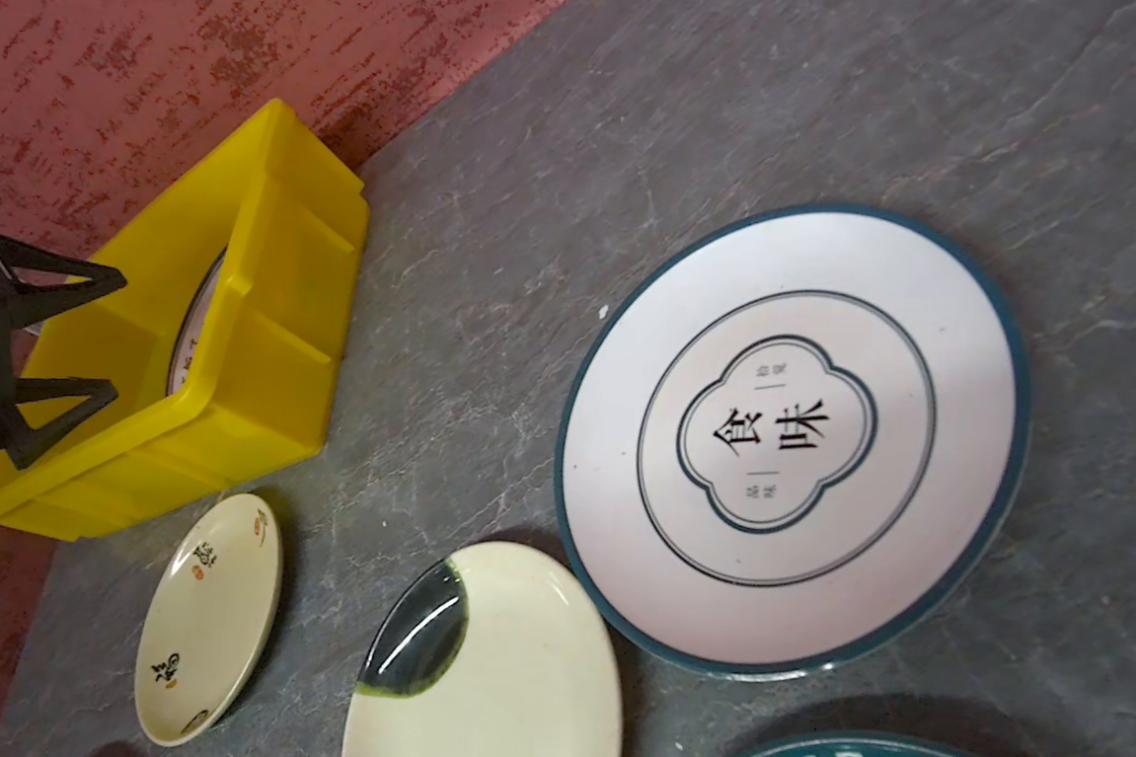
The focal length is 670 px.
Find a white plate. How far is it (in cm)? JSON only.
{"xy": [794, 427], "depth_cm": 25.9}
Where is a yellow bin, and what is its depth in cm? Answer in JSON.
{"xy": [267, 205], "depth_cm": 43.7}
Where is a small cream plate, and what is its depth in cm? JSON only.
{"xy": [215, 600], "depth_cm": 45.8}
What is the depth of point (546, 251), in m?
0.40
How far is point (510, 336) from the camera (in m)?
0.39
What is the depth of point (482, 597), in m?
0.32
